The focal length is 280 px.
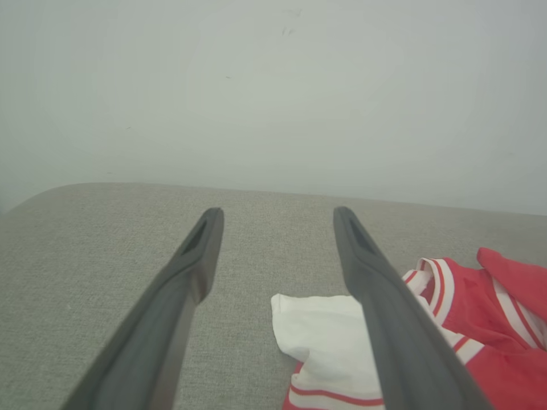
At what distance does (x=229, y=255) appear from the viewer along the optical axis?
32.2 centimetres

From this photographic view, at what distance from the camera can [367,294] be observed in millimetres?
73

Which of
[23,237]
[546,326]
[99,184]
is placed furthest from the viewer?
[99,184]

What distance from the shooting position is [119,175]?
0.650 metres

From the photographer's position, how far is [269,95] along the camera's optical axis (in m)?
0.553

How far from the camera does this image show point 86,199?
42.2cm

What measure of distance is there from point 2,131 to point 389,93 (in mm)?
831

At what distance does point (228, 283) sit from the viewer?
0.938 feet

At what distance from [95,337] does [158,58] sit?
0.491 meters

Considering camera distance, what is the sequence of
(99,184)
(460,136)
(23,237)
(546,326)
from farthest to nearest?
(460,136) → (99,184) → (23,237) → (546,326)

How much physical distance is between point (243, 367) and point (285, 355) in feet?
0.112

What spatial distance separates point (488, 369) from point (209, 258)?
0.222 m

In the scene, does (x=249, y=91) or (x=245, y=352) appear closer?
(x=245, y=352)

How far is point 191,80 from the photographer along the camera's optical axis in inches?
21.41

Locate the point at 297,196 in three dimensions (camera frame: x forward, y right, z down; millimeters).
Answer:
(466, 40, -14)

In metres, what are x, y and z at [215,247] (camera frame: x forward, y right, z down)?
(0.091, -0.019, 0.014)

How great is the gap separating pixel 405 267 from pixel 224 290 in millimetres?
208

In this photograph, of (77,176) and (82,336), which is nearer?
(82,336)

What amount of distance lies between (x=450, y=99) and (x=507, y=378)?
21.20 inches

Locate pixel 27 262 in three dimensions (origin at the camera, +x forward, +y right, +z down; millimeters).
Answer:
(300, -261, 61)

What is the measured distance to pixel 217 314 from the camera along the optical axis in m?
0.255

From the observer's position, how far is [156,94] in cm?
55.9

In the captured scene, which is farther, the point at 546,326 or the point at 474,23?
the point at 474,23
